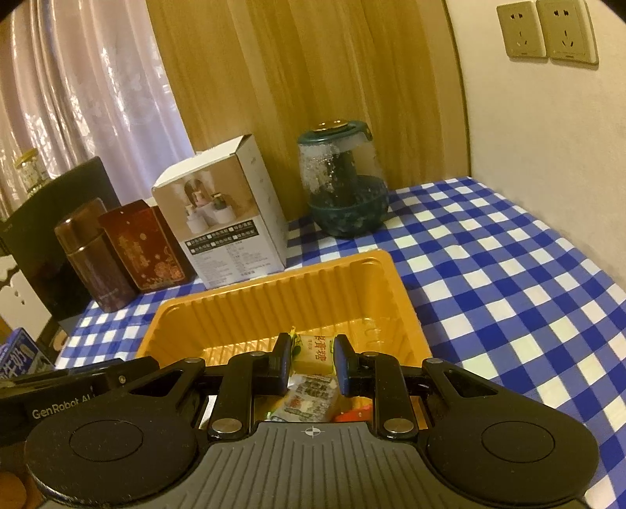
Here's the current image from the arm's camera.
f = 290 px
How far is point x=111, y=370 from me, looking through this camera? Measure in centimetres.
14.0 cm.
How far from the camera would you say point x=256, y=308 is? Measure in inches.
12.3 in.
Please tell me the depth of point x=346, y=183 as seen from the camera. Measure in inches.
15.2 in.
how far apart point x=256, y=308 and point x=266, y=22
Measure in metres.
0.436 m.
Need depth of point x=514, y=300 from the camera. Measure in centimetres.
26.5 cm.
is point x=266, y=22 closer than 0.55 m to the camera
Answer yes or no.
Yes.
